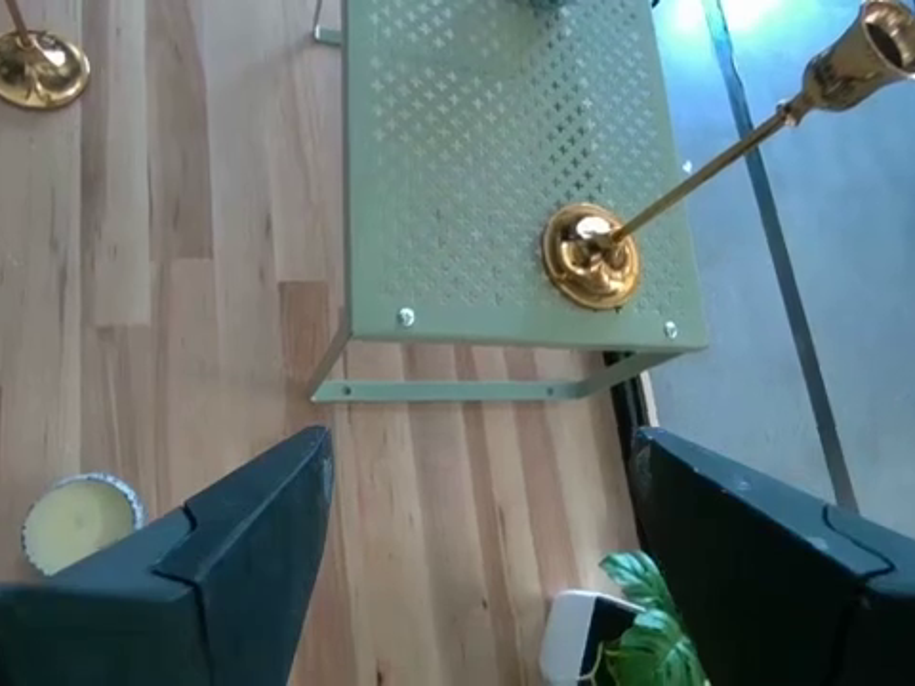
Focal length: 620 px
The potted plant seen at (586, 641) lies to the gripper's right.
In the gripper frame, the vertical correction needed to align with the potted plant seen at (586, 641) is 26.7 centimeters down.
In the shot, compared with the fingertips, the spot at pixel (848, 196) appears higher.
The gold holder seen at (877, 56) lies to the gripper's right.
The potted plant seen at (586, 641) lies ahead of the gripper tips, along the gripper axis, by 21.2 centimeters.
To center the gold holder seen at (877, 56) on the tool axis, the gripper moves 13.4 centimeters right and 7.4 centimeters up.
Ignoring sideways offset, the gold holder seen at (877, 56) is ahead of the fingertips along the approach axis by 12.5 centimeters.
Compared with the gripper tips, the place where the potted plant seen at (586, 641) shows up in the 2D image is lower.
